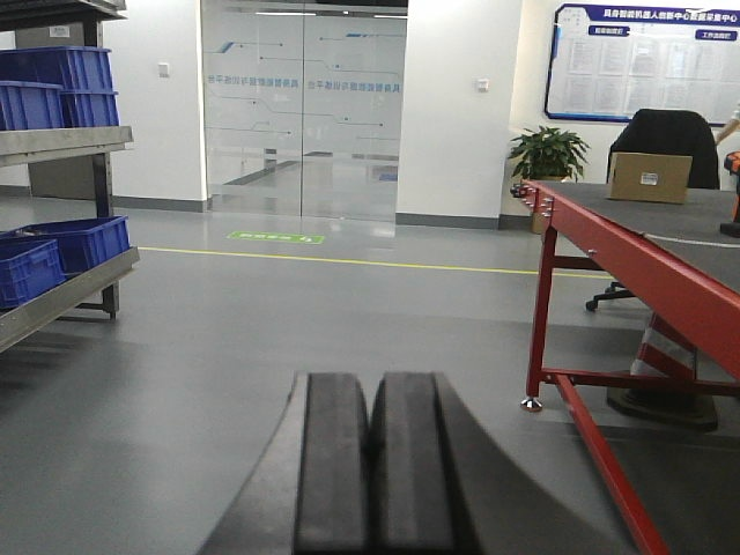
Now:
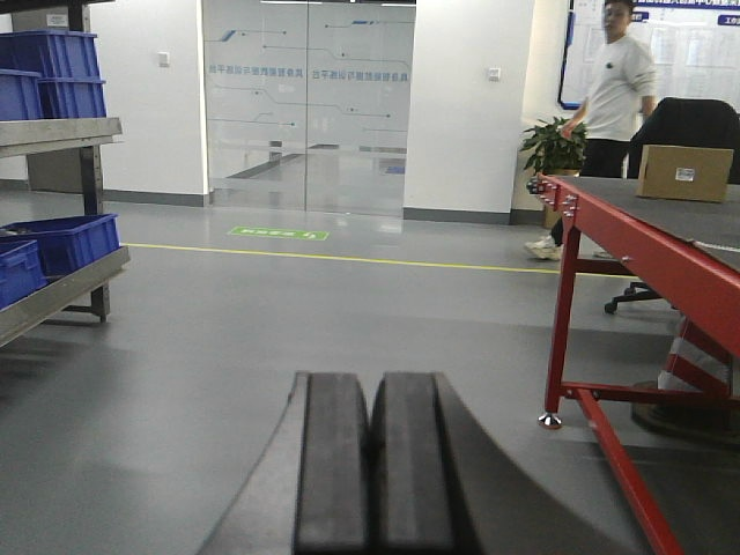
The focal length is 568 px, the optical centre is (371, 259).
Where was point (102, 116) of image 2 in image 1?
[115, 125]
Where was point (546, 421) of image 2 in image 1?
[528, 405]
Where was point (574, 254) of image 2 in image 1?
[551, 252]
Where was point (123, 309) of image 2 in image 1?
[130, 307]
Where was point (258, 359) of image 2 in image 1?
[260, 351]
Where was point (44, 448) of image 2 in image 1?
[66, 429]
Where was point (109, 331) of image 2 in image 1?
[119, 326]
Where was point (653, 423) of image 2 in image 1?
[626, 406]
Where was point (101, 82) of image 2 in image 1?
[113, 93]
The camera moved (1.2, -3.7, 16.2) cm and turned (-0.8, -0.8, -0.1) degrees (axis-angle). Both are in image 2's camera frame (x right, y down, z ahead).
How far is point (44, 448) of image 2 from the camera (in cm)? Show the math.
Match in image 1: (66, 429)
Lens distortion: small
Corrected for the turn = (66, 429) rotated by (0.8, 0.8, 0.1) degrees = (77, 419)
Shift in x = 77 - 44 = 33 px
Pixels from centre = 77 - 371 = -294 px
Depth = (focal length × move right - pixels from centre × move ahead) / shift = (568 × 1.2 - (-294) × 16.2) / 33 = (681.6 - (-4762.8)) / 33 = 5444.4 / 33 = 165.0 cm
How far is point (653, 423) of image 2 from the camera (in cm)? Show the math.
Match in image 1: (626, 406)
Lens distortion: small
Corrected for the turn = (626, 406) rotated by (0.8, 0.8, 0.1) degrees = (634, 399)
Shift in y = 399 - 423 = -24 px
Pixels from centre = 399 - 259 = 140 px
Depth = (focal length × move down - pixels from centre × move ahead) / shift = (568 × (-3.7) - 140 × 16.2) / (-24) = (-2101.6 - 2268) / (-24) = -4369.6 / (-24) = 182.1 cm
